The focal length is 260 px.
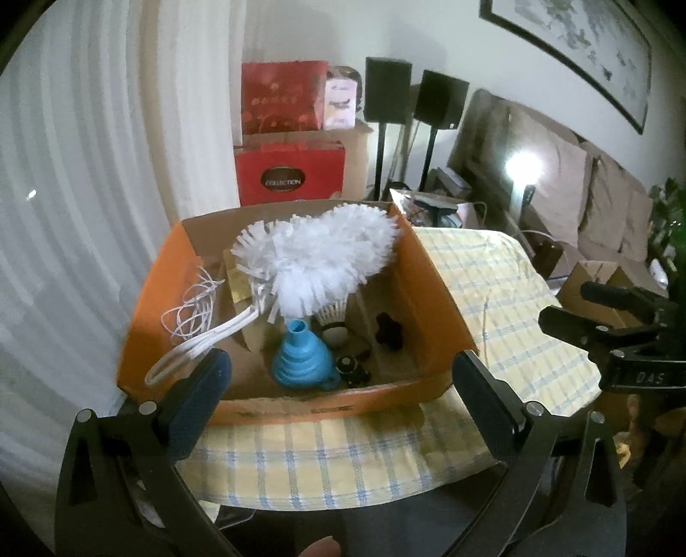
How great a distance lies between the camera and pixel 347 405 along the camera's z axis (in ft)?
0.606

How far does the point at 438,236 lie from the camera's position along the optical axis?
46.1 cm

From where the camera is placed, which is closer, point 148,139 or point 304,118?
point 148,139

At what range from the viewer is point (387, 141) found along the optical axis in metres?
1.059

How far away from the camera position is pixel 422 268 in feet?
0.886

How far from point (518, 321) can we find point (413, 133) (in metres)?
0.988

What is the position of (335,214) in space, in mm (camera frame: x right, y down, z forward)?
(-6, -67, 284)

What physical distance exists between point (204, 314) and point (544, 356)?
1.431 ft

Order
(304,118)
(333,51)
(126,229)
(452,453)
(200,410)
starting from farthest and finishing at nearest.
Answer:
(333,51) → (304,118) → (126,229) → (452,453) → (200,410)

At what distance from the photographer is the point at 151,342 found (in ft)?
0.677

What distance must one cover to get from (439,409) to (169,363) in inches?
10.42

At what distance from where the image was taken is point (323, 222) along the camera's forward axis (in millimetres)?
269

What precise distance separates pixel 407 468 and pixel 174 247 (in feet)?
1.162

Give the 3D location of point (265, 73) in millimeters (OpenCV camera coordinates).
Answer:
(-193, -514, 508)

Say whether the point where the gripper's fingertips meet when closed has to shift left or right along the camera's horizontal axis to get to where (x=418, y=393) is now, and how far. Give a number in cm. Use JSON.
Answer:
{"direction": "right", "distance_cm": 6.5}

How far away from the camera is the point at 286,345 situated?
23.3cm

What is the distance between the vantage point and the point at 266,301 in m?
0.238

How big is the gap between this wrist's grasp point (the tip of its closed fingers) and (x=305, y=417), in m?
0.120

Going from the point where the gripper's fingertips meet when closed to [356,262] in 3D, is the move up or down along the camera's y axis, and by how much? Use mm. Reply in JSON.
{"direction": "up", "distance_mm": 49}

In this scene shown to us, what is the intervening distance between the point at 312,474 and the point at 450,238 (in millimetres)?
435

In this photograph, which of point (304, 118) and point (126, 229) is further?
point (304, 118)

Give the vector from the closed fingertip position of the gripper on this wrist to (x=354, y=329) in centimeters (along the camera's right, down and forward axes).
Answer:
(1.6, 2.8, 17.3)

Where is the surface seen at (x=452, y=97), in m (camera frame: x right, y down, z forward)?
(0.396, -0.636, 0.726)

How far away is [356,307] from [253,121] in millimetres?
575

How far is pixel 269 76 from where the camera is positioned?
0.514 m

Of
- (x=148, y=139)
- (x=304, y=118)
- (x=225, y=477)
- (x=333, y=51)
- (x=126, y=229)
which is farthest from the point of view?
(x=333, y=51)

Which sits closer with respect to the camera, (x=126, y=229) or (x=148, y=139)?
(x=148, y=139)
